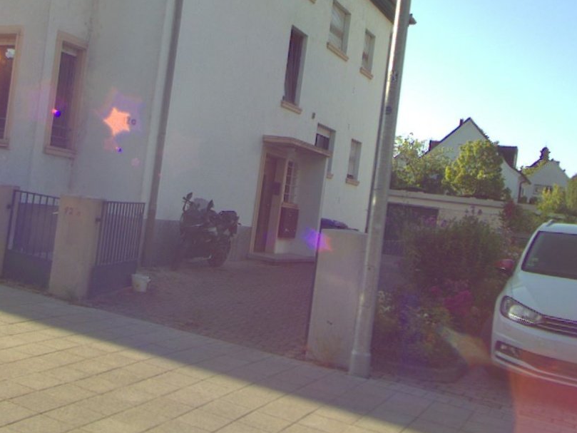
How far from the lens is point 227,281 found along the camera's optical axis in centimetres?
1152

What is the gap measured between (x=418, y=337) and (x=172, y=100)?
628cm

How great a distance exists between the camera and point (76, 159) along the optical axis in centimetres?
1172

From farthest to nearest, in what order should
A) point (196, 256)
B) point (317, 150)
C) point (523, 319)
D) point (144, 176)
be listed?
1. point (317, 150)
2. point (196, 256)
3. point (144, 176)
4. point (523, 319)

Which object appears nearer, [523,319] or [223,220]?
[523,319]

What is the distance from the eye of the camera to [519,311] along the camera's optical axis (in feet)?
23.0

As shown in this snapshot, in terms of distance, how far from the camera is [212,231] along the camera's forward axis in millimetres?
11790

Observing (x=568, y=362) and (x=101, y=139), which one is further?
(x=101, y=139)

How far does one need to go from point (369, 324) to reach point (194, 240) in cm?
595

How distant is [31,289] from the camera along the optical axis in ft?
27.2

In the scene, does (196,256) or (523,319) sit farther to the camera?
(196,256)

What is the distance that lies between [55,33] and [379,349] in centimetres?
722

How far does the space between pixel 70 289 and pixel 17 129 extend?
4206 mm

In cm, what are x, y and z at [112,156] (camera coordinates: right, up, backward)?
(-294, 96, -1145)

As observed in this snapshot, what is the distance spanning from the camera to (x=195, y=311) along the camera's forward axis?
8535 millimetres

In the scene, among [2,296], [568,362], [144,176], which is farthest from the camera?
[144,176]

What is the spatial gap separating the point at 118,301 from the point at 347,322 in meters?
3.08

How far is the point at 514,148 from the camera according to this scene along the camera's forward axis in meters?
68.0

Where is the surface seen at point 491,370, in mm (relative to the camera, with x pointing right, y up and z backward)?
(1944, -1443, -7303)

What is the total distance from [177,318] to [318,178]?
9409mm

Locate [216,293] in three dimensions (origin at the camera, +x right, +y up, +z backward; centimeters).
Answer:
(-104, -106, -1002)

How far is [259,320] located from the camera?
850 cm

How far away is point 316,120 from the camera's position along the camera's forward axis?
17.5m
